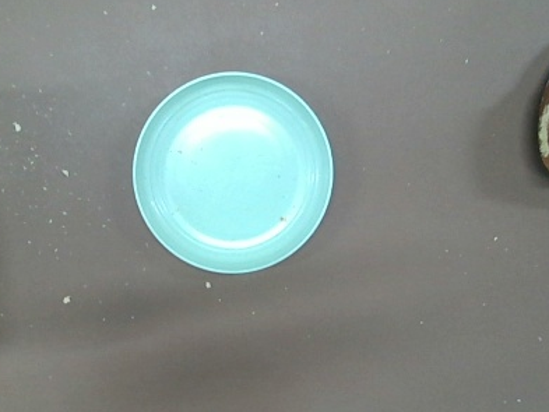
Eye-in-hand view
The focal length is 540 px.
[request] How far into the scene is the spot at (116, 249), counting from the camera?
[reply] The depth is 554mm.
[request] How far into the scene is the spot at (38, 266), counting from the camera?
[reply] The depth is 546mm.
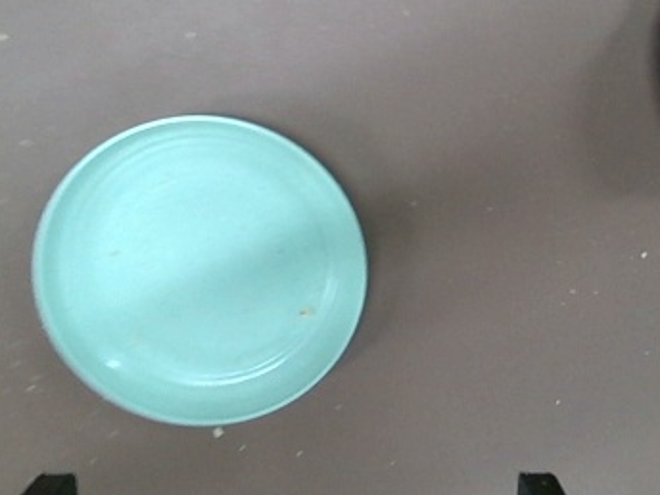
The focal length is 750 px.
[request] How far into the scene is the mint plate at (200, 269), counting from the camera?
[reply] The depth is 470mm.
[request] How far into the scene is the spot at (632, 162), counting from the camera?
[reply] The depth is 476mm.
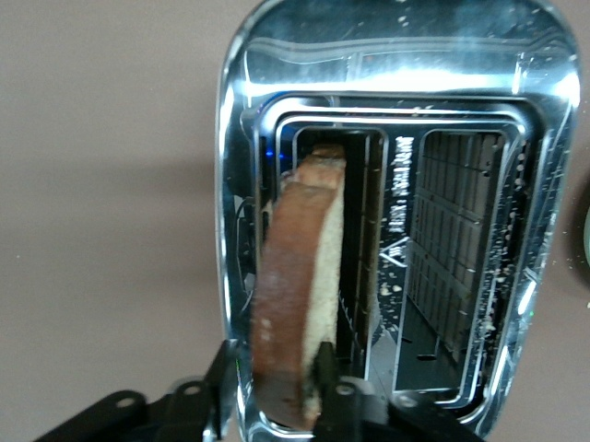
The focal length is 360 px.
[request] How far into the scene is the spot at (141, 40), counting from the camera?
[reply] The depth is 280mm.
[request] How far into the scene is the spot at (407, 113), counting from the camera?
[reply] The depth is 138mm.
